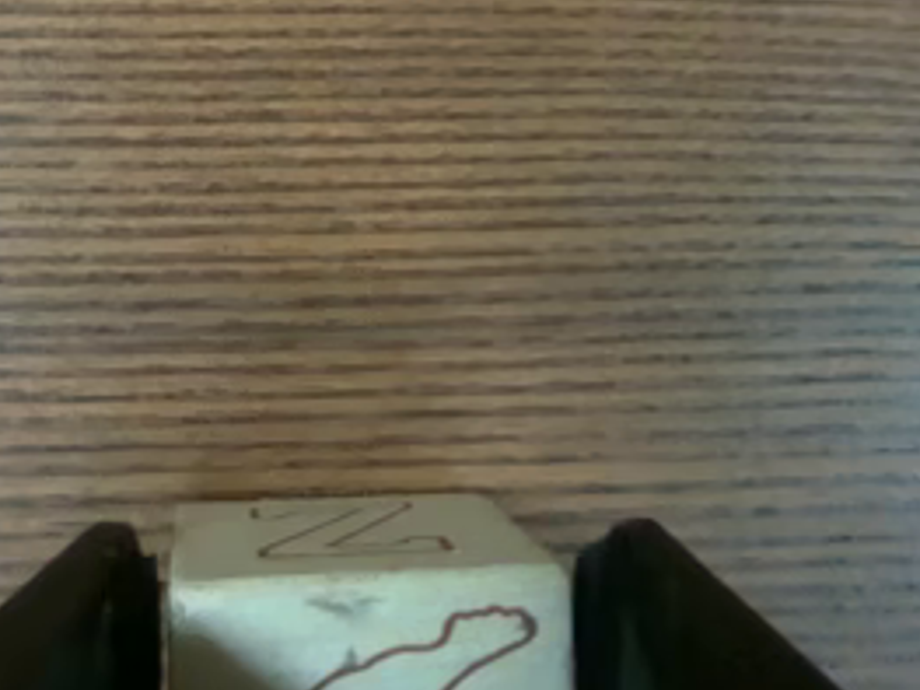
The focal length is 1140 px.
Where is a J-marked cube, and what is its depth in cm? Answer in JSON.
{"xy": [369, 611], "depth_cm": 8.3}
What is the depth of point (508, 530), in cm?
9.7
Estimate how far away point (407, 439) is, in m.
0.115
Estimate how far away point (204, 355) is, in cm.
11.2
